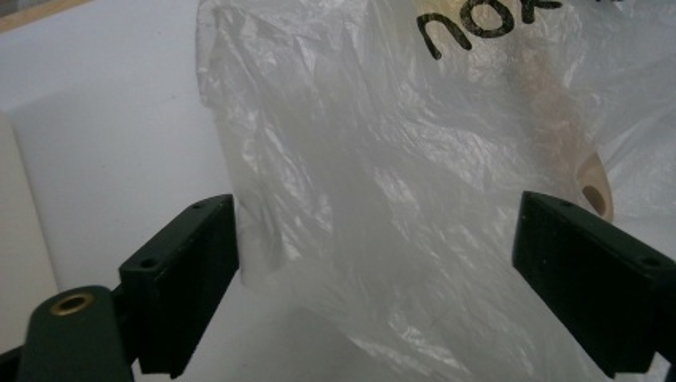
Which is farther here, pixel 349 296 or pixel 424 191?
pixel 424 191

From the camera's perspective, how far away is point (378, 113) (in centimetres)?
18.3

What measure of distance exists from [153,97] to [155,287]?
185 millimetres

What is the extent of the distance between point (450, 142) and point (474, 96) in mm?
37

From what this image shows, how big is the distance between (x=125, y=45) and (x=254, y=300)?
22.6 centimetres

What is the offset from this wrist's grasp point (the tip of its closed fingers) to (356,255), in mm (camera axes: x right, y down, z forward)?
(-3, 18, 21)

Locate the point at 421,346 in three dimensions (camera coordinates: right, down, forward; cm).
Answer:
(2.4, 4.5, 10.1)

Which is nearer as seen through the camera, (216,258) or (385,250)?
(216,258)

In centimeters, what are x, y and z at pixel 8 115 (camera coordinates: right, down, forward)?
(-20.6, -4.8, 21.5)

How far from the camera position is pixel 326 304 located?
124 millimetres

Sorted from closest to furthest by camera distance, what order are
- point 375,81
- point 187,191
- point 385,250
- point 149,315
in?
point 149,315, point 385,250, point 187,191, point 375,81

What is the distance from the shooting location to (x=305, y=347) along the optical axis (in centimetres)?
12.5

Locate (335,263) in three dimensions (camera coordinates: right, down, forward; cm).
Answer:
(-0.1, 2.8, 13.3)

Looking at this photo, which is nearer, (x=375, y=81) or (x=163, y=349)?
(x=163, y=349)

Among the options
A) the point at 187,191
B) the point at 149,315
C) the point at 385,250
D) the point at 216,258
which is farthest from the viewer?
the point at 187,191

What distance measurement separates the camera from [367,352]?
10.5 centimetres

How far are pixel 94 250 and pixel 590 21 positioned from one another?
30.1cm

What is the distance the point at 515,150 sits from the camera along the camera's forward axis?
164mm

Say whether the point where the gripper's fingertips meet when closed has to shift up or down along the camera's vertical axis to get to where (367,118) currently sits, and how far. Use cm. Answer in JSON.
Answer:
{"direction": "up", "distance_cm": 4.6}

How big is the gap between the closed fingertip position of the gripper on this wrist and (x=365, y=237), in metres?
0.028

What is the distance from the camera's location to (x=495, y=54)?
0.202m

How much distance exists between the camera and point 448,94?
0.188 m

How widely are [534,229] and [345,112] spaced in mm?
118

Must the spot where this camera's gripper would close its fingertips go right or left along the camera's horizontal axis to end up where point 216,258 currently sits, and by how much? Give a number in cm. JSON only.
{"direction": "left", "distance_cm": 4.0}

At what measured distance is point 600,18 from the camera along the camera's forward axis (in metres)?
0.212

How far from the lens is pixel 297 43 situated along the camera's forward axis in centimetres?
21.3

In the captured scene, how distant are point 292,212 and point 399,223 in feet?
0.156
